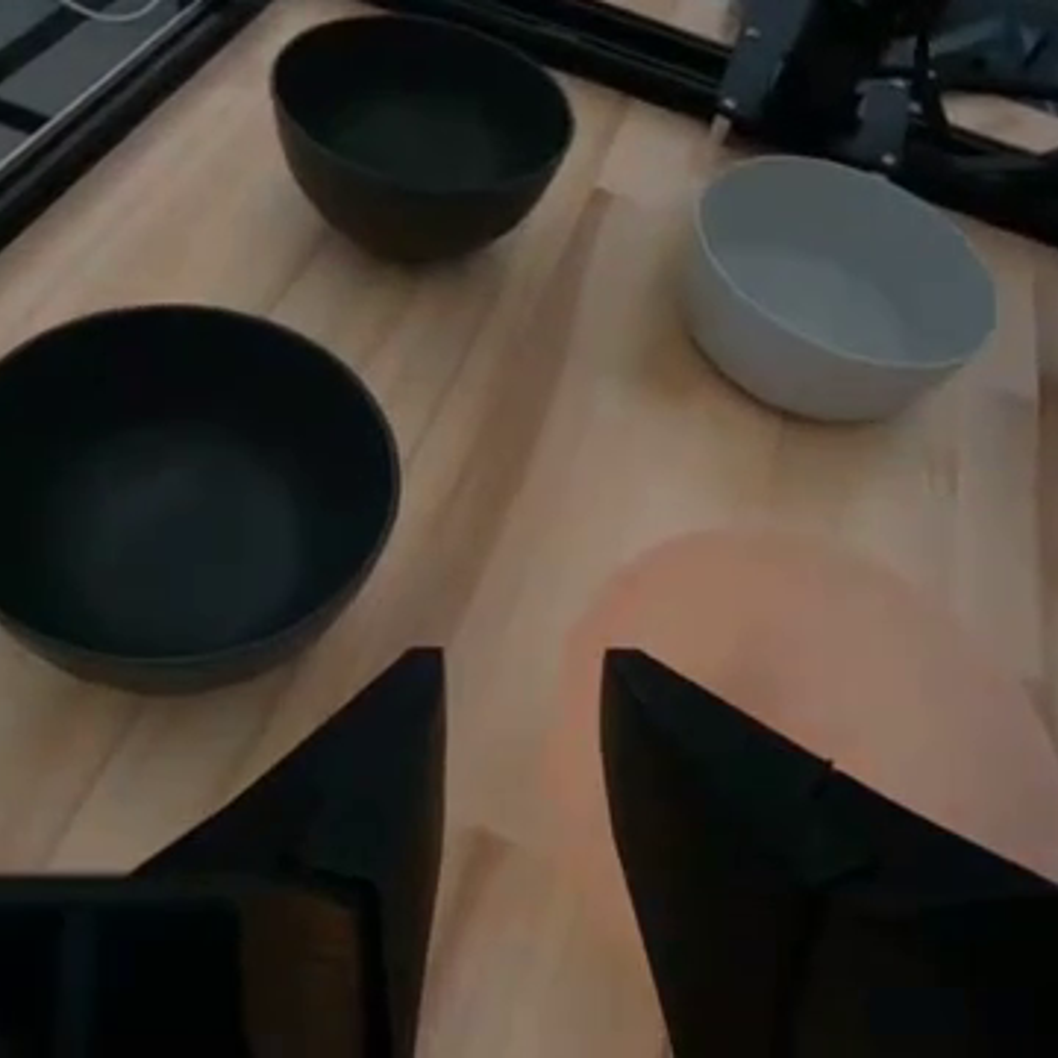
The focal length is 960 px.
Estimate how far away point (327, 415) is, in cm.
36.0
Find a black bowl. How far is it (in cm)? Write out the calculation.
Position in the image: (424, 119)
Edge pixels: (280, 139), (571, 139)
Apparent size = 571 - 280 = 291 px
Physical size ≈ 14.6 cm
Depth = focal length × physical size / apparent size = 960 × 14.6 / 291 = 48.2 cm
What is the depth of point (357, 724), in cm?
8.3
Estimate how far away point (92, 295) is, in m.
0.452
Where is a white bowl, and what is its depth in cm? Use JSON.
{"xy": [841, 289], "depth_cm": 56.0}
